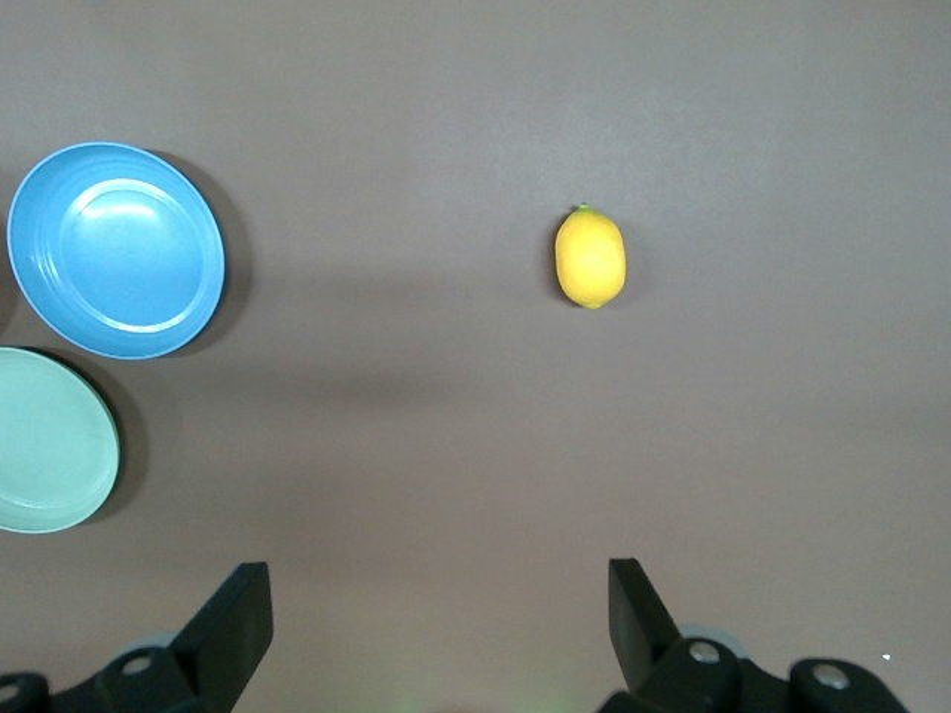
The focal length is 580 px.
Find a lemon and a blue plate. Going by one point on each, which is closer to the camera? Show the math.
Lemon: pixel (589, 244), depth ≈ 48.8 cm
Blue plate: pixel (113, 241), depth ≈ 54.2 cm
Comparison: 48.8 < 54.2
Closer: lemon
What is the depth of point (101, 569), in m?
0.630
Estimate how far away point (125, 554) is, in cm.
62.5
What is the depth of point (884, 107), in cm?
50.9
